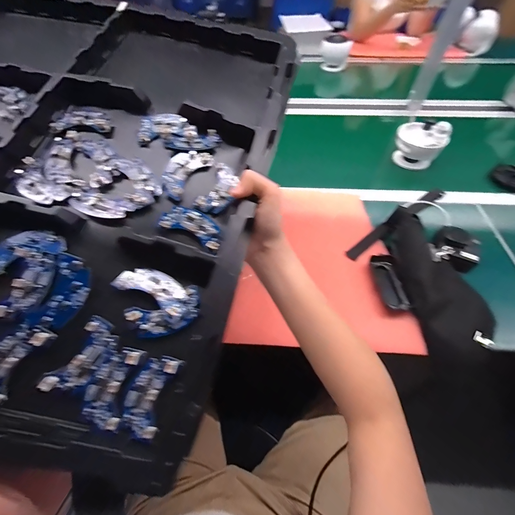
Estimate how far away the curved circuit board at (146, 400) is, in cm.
21.3
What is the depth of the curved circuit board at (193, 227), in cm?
26.0
